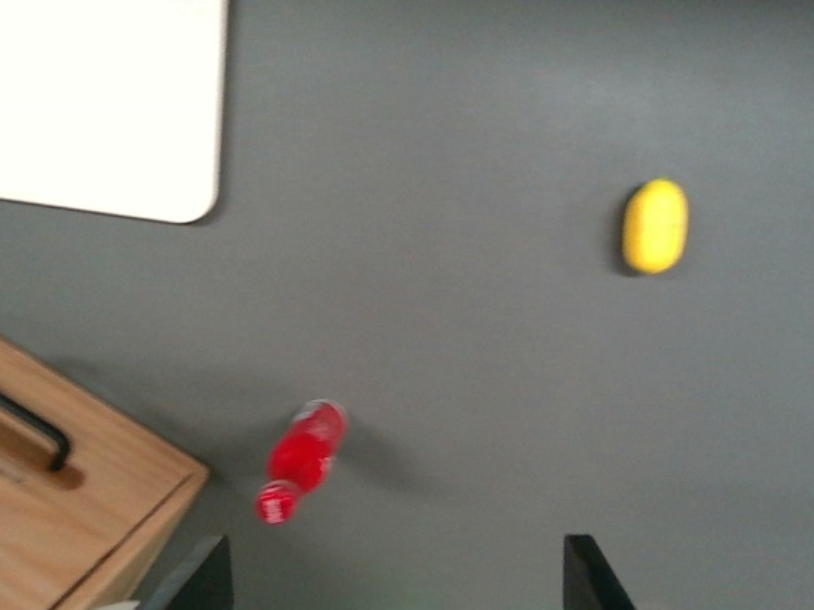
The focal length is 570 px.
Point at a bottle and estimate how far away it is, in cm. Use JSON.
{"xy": [304, 453], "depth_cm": 48.8}
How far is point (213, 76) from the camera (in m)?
0.523
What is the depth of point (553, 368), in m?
0.596
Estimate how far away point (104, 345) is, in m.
0.589
